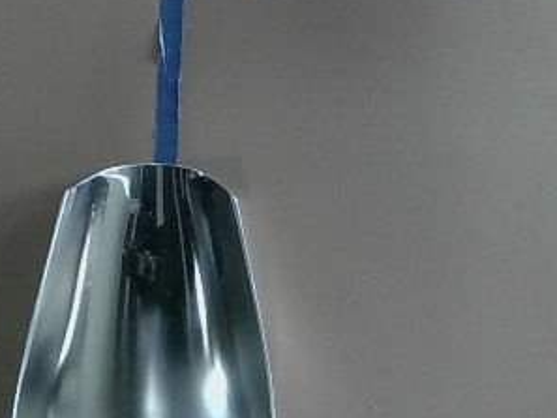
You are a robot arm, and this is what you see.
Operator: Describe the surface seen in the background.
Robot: A plain, grey-brown surface
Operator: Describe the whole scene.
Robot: A shiny, reflective metal object that looks like a scoop extends up from the lower left of the photo. A narrow blue strip runs from its top end to the upper edge of the photo. The rest of the view is a plain grey-brown surface.
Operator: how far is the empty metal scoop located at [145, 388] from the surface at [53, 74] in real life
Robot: ~136 mm
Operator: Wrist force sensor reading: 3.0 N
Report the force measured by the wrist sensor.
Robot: 3.0 N
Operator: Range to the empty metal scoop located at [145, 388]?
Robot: ~339 mm
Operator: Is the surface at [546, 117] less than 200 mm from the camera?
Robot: No
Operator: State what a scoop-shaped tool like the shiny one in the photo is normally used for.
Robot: It is normally used for scooping up and moving loose material.
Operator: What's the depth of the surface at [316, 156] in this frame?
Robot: ~364 mm
